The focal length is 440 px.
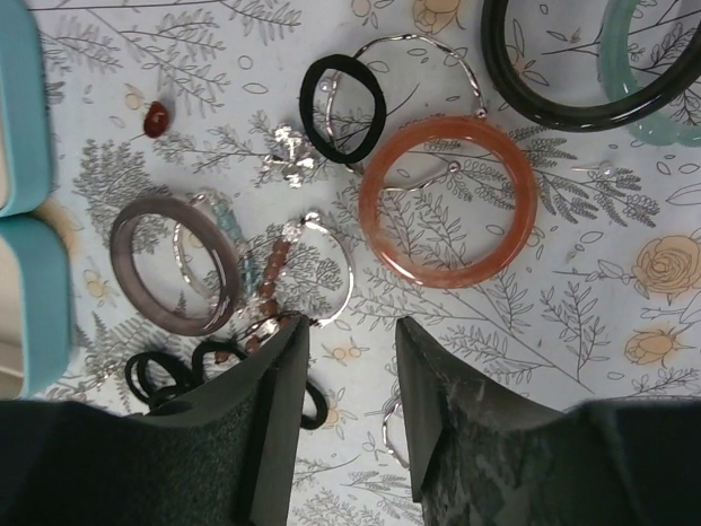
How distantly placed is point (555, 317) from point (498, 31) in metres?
0.124

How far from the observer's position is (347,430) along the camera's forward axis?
0.832ft

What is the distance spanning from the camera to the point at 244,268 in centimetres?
22.5

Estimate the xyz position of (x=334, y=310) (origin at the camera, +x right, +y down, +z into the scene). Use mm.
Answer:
(-8, 25, 227)

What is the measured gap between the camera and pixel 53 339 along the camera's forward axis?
25.5cm

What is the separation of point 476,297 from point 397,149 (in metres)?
0.078

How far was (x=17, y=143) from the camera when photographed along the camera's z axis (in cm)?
20.9

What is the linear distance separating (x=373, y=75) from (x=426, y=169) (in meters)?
0.045

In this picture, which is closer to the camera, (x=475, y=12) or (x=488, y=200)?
(x=475, y=12)

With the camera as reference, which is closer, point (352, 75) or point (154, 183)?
point (352, 75)

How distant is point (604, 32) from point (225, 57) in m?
0.151

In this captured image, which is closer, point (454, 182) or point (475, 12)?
point (475, 12)

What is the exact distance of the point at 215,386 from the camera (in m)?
0.087

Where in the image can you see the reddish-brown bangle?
[525,200]

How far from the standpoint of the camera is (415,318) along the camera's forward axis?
0.716ft

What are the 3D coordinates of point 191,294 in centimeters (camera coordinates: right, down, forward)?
(-8.8, 1.7, 24.4)

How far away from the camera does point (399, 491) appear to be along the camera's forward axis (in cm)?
26.1

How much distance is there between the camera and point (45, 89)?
0.725ft
